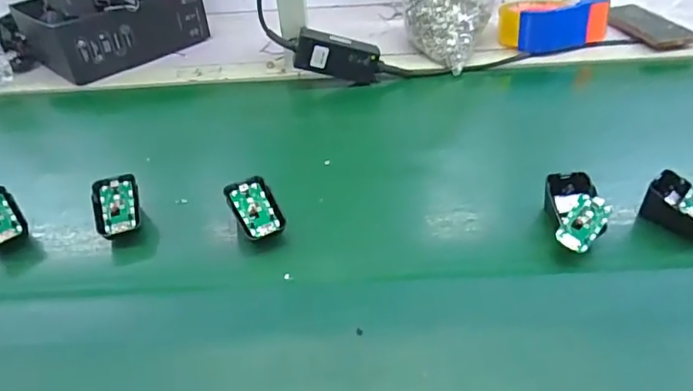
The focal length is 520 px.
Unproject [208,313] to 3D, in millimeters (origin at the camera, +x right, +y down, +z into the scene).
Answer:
(-119, 101, 451)

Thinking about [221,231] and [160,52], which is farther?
[160,52]

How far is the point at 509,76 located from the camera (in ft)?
2.76

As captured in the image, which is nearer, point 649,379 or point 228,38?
point 649,379

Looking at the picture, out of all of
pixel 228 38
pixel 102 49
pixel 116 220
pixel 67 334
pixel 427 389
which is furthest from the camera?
pixel 228 38

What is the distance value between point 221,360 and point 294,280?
97 mm

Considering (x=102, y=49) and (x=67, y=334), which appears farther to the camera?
(x=102, y=49)

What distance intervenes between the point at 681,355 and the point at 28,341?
1.729 feet

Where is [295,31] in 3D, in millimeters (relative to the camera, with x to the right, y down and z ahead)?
(-74, -235, 753)

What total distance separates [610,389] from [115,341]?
39.0 centimetres

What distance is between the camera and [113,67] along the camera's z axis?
81.4 cm

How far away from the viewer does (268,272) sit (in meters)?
0.49

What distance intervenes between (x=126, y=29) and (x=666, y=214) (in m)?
0.76

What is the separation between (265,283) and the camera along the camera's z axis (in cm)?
47.8

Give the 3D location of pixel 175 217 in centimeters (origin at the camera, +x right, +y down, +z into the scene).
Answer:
(-18.4, 2.4, 56.4)

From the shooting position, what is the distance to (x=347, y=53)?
2.390 feet

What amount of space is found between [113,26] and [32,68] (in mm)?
200

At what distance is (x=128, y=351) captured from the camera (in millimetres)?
425

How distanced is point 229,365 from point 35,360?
0.524 ft

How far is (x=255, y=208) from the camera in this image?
0.52 meters

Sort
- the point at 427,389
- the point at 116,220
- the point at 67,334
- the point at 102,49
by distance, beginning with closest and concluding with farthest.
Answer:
the point at 427,389
the point at 67,334
the point at 116,220
the point at 102,49

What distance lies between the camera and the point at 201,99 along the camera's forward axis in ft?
2.63

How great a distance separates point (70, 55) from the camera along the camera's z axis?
29.98 inches
